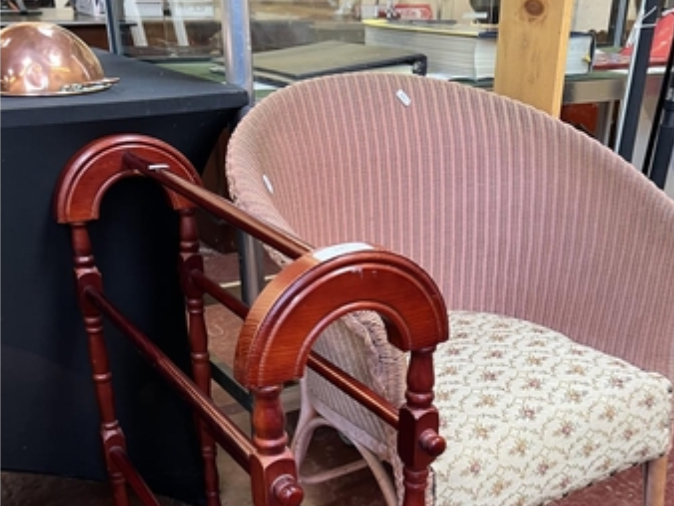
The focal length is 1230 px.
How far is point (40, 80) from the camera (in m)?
1.850
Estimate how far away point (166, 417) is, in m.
2.279
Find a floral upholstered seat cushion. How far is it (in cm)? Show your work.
Pixel: (533, 421)
Opposite edges: (433, 467), (661, 375)
Span in the image = sqrt((661 - 433)^2 + (467 - 375)^2) = 246 px
True span ≈ 37.2 cm
Distance = focal length * true span / span in the image = 1230 * 37.2 / 246 = 186.0 cm
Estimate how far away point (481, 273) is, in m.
2.200
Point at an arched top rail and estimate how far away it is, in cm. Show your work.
Pixel: (332, 301)
Opposite edges: (238, 339), (431, 279)
Span in the image = sqrt((431 - 238)^2 + (339 - 279)^2) = 202 px
True span ≈ 22.9 cm
Distance = focal length * true span / span in the image = 1230 * 22.9 / 202 = 139.4 cm
